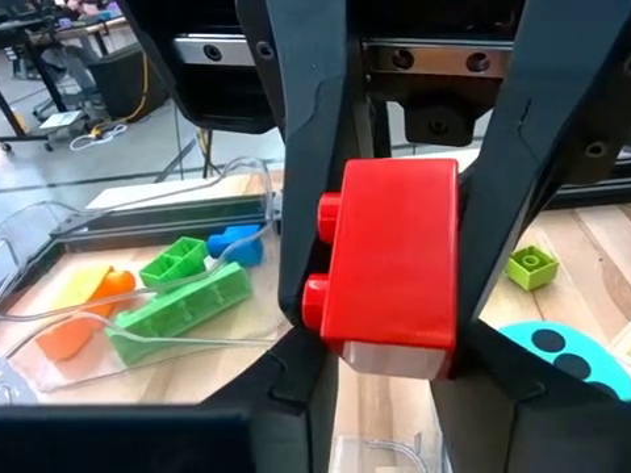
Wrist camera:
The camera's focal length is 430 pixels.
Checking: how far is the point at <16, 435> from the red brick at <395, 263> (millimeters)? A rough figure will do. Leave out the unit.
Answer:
51
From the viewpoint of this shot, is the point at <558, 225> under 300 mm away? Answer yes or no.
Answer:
no
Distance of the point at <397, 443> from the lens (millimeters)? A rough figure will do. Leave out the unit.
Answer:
274
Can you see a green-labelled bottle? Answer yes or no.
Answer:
no
